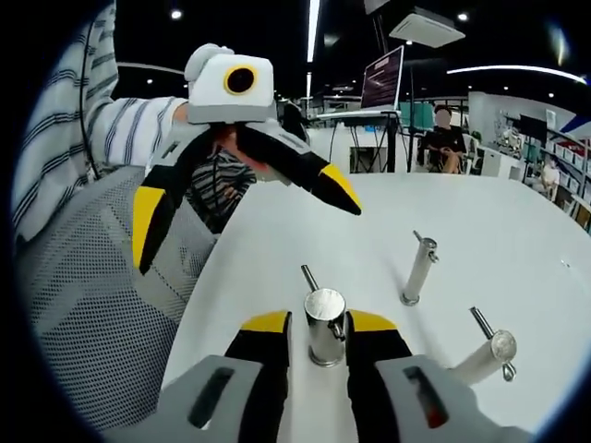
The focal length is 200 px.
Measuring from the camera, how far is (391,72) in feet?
1.435

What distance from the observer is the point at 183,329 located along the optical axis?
13.2cm

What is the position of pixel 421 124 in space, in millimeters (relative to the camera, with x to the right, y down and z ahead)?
(1000, -900, 1343)

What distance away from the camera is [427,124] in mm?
1309

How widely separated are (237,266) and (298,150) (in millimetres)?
141

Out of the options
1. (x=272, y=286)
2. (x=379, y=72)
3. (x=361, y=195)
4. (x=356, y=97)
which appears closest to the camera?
(x=272, y=286)

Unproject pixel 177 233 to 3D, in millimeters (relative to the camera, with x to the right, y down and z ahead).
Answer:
(-169, 10, 214)

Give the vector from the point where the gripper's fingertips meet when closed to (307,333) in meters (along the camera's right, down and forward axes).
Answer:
(-0.004, 0.021, 0.009)

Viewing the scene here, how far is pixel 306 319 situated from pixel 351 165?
2.004m

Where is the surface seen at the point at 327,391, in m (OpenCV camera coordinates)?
(0.012, 0.106, 0.092)

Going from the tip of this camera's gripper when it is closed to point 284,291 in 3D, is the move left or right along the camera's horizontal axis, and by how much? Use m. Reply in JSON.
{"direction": "left", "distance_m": 0.026}

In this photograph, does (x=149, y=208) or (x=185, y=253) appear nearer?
(x=149, y=208)

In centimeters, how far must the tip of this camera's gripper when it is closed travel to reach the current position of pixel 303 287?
5.4

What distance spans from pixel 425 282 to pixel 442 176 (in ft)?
1.535

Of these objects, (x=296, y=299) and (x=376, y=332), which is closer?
(x=376, y=332)

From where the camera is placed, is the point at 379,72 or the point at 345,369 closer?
the point at 345,369

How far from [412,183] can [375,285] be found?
35.1 cm

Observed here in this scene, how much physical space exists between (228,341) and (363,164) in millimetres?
2298

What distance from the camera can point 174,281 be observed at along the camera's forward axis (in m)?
0.186

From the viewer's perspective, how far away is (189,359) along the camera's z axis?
0.354 ft

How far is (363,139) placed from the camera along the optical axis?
1.738m

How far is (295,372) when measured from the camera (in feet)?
0.349

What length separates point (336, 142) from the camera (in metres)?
1.755

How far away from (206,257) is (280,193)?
21.2 centimetres

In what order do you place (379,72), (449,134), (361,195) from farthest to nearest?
(449,134) → (379,72) → (361,195)

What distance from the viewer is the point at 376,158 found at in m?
2.110

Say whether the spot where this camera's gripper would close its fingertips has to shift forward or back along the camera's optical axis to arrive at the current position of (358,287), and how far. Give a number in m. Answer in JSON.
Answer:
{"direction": "forward", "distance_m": 0.046}
